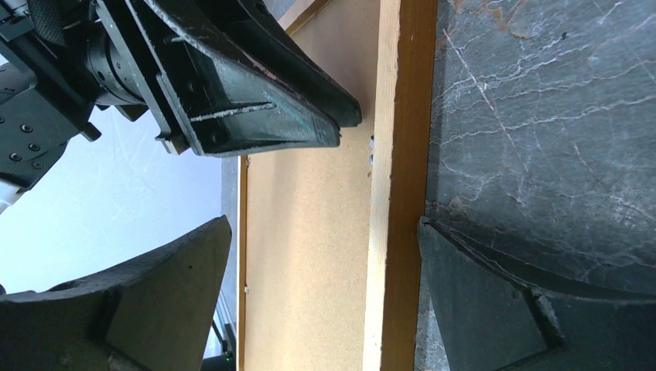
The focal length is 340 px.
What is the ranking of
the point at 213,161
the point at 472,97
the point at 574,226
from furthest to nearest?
the point at 213,161
the point at 472,97
the point at 574,226

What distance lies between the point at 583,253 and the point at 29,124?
0.288 m

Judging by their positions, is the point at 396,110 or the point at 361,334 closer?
the point at 396,110

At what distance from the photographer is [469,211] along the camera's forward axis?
0.433 ft

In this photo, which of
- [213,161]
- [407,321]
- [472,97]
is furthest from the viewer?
[213,161]

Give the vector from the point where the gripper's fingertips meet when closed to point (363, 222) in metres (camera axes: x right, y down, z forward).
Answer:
(0.022, 0.003, 0.039)

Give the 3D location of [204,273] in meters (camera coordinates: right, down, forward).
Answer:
(-0.043, 0.031, 0.117)

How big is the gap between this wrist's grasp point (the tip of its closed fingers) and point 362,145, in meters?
0.058

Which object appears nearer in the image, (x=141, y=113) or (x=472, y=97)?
(x=472, y=97)

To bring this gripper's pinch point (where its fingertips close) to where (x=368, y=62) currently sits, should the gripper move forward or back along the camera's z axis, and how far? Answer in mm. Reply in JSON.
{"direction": "forward", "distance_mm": 31}

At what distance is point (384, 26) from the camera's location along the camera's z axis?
148mm

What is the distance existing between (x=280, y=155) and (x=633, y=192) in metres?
0.263

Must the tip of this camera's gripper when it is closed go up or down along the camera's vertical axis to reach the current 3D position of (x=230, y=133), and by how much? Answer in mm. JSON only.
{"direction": "up", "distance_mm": 46}

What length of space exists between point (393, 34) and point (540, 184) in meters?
0.085

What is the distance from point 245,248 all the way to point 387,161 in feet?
1.105

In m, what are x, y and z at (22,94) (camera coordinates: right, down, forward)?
(-0.179, -0.054, 0.195)

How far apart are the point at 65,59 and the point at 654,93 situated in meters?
0.286

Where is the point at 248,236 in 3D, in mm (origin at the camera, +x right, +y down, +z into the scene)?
(-100, 65, 431)

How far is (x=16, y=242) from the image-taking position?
647 mm

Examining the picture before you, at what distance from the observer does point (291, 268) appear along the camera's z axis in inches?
11.29

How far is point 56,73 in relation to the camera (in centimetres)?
21.2

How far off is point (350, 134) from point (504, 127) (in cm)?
9.5

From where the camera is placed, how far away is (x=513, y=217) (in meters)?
0.115

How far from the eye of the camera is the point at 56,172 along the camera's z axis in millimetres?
654

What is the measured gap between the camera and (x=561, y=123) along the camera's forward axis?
0.101 meters

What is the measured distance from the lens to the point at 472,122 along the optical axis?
0.131 metres

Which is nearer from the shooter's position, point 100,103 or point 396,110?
point 396,110
